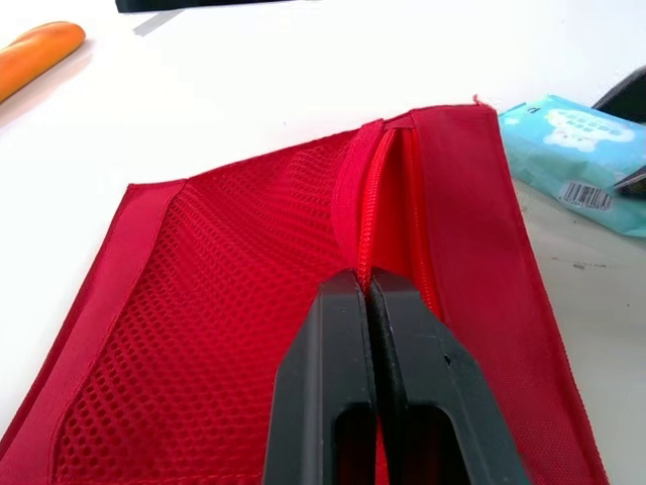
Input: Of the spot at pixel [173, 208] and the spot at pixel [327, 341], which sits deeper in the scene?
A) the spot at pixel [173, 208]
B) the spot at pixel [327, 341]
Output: A) the spot at pixel [173, 208]
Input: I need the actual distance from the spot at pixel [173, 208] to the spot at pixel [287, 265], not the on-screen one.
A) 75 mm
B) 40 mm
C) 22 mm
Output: A) 75 mm
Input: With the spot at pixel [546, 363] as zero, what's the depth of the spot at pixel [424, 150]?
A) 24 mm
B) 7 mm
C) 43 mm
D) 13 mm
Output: A) 24 mm
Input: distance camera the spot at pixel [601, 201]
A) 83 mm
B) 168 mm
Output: B) 168 mm
